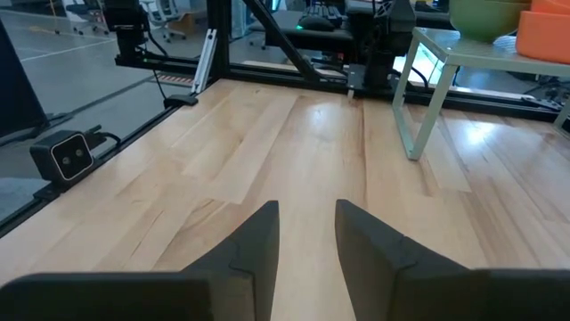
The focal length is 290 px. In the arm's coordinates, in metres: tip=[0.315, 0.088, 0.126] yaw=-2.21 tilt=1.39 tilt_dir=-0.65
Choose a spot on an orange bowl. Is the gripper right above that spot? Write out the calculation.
Orange bowl: pixel (543, 45)
Going straight down, the gripper lands: below the image
Error right in the image ≈ 0.299 m
Error up in the image ≈ 0.286 m
Image right, in the arm's axes = (cos(yaw), sin(yaw)) = (cos(-2.21), sin(-2.21)) = (-0.597, -0.803)
Image up, in the arm's axes = (-sin(yaw), cos(yaw)) = (0.803, -0.597)
Move = error right × image right + error up × image up = 0.299 × (-0.597, -0.803) + 0.286 × (0.803, -0.597) = (0.051, -0.411) m
New position = tip + move = (0.315, 0.088) + (0.051, -0.411) = (0.366, -0.323) m
Length of the move = √(0.051² + (-0.411)²) = 0.414 m
Lined up (within 0.02 m)? 0.414 ≥ 0.02, so no
